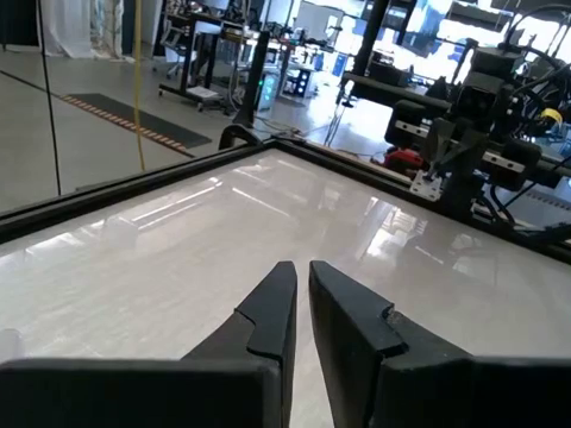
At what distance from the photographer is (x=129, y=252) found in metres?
0.360

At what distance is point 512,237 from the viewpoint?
66.7 cm

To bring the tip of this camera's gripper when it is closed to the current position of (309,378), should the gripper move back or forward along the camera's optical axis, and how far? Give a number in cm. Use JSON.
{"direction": "forward", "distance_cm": 18.0}

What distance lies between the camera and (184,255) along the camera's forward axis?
0.384 meters

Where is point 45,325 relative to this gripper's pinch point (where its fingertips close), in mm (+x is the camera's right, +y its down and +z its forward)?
(-174, 59, 152)

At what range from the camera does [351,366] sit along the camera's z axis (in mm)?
72

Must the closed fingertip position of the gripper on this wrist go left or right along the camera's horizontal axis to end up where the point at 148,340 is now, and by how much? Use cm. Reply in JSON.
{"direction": "left", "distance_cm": 10.5}

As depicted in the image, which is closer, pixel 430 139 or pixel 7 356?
pixel 7 356

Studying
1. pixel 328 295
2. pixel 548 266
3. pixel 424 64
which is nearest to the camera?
pixel 328 295

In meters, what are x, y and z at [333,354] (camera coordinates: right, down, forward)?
(0.010, 0.030, 0.082)

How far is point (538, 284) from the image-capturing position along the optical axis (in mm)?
548

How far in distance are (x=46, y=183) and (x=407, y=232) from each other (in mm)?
2111

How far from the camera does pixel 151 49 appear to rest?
512.3 cm

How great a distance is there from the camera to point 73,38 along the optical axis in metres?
4.819

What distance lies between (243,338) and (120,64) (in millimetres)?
5954

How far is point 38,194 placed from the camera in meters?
1.952

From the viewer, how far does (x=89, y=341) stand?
0.855ft

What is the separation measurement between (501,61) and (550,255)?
1.108ft

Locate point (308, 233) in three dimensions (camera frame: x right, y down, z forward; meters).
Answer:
(0.029, 0.025, 0.496)

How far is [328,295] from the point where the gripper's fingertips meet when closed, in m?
0.026

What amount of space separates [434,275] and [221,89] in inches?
176.78

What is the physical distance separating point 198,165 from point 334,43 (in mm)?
4395

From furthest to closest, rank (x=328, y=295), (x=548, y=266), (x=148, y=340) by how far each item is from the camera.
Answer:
(x=548, y=266), (x=148, y=340), (x=328, y=295)

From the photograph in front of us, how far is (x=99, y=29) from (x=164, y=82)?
4.671 feet

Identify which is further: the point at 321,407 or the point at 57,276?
the point at 57,276

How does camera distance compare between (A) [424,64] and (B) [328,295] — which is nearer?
(B) [328,295]

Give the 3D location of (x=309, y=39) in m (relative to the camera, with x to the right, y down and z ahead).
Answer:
(0.273, -1.981, 4.408)
